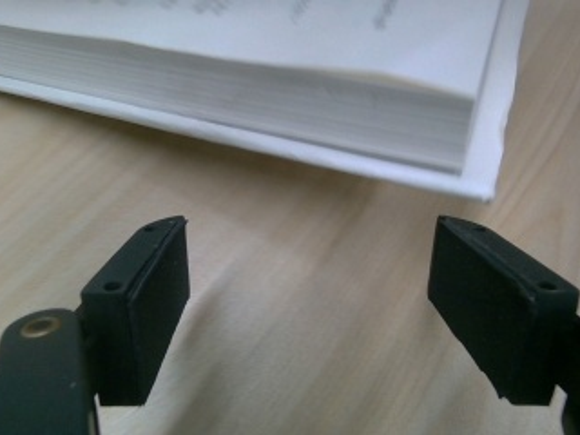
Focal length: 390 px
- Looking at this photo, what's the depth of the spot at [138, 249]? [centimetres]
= 7.7
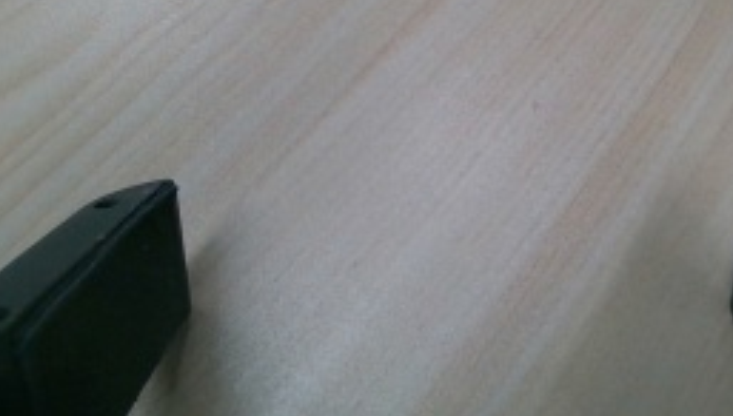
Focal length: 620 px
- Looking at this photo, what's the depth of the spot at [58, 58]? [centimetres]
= 12.5
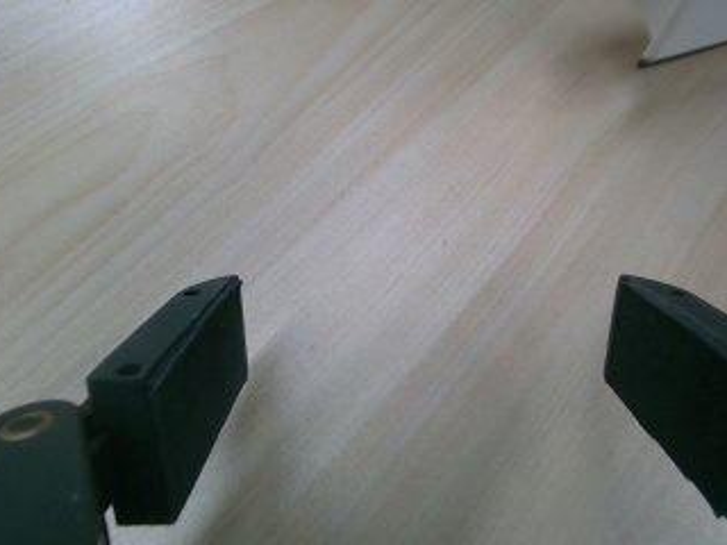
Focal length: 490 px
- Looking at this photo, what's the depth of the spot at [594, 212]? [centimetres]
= 14.2
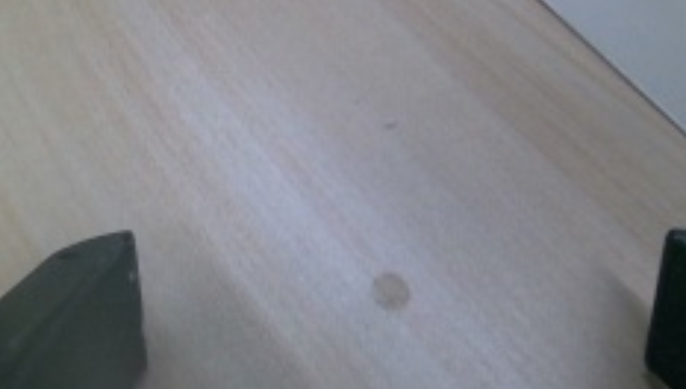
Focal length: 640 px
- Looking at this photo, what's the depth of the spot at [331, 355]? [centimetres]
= 10.0
